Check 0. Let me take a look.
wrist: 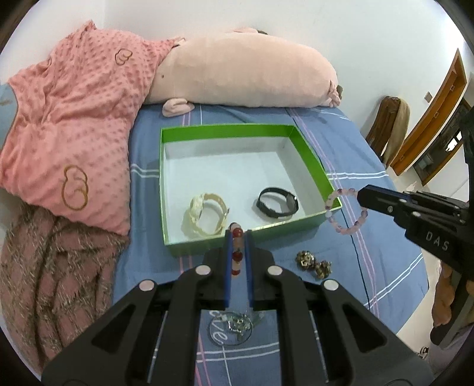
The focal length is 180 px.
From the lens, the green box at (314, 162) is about 325 mm away.
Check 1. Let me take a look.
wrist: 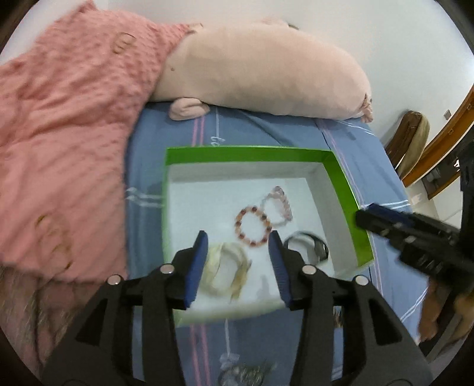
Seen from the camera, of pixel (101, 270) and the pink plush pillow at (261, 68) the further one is the pink plush pillow at (261, 68).
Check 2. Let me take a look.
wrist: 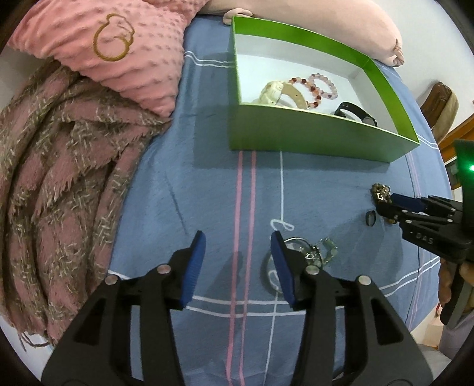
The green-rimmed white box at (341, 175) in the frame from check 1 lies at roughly 274 mm from the camera.
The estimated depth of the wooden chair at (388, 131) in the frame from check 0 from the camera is 931 mm.
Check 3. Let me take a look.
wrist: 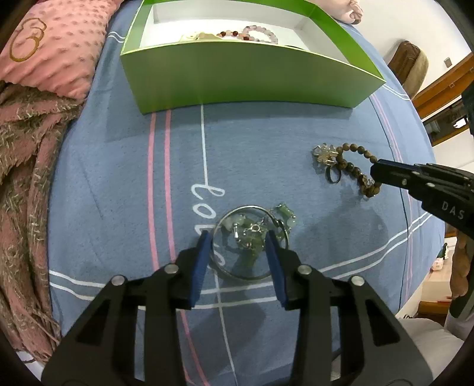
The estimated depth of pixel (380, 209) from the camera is 179 mm.
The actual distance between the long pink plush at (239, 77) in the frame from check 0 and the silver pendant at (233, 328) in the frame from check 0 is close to 525 mm.
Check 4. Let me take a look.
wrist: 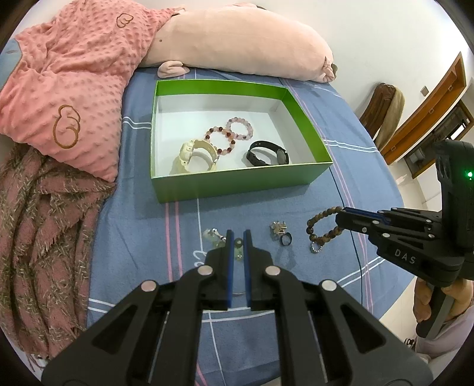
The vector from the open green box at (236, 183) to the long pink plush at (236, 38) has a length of 402 mm.
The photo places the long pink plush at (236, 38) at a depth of 360 mm.
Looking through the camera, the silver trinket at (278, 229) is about 269 mm away.
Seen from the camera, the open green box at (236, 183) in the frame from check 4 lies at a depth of 249 mm.
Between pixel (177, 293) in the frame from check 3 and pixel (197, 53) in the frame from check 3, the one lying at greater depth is pixel (197, 53) in the frame from check 3.
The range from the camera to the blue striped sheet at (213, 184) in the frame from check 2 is 179 mm.
